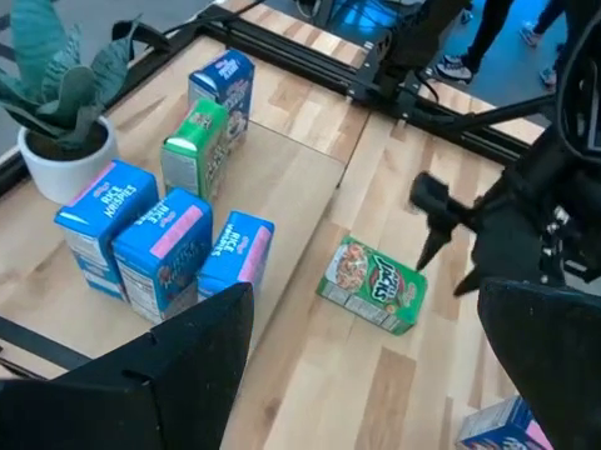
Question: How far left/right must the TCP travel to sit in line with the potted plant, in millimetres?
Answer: 262 millimetres to the left.

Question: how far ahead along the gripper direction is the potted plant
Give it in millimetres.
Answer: 290 millimetres.

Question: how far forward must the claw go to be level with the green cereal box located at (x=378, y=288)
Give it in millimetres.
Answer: 339 millimetres.

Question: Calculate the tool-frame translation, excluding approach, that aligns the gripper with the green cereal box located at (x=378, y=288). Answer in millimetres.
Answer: 50 millimetres to the right, 179 millimetres down.

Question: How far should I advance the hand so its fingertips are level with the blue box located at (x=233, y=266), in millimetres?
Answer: 192 millimetres.

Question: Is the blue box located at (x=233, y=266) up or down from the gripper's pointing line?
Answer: Down.

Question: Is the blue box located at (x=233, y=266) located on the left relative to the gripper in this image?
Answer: Yep.

